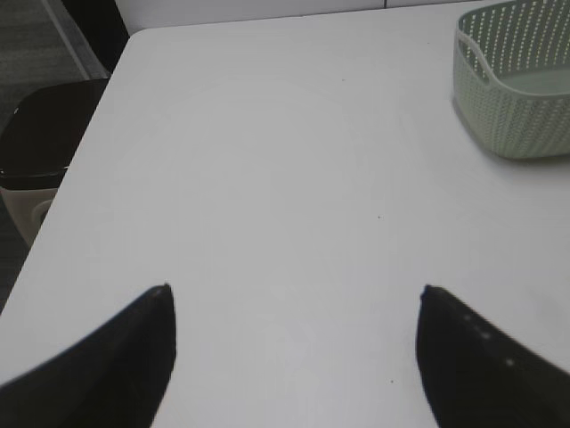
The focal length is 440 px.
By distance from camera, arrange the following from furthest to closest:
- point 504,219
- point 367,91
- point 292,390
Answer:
point 367,91
point 504,219
point 292,390

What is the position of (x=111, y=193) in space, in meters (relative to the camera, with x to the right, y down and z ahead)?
(-0.179, -0.009, 0.448)

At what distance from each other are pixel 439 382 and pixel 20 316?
14.51 inches

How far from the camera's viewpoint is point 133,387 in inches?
3.66

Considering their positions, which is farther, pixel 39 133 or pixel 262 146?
pixel 39 133

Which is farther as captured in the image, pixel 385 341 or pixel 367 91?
pixel 367 91

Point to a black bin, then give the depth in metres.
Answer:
(40, 134), 0.748 metres

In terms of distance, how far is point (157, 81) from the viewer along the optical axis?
0.573m

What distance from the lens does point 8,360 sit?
0.340 meters

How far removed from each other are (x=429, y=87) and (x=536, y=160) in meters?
0.154

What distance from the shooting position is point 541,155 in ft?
1.404

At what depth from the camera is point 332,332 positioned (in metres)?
0.337

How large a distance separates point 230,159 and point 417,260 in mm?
220

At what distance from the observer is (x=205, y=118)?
51.9 cm

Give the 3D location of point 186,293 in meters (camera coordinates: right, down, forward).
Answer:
(-0.085, 0.077, 0.367)

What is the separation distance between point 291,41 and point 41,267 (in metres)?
0.427

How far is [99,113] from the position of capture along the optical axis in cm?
53.5

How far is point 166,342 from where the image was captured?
0.112 meters
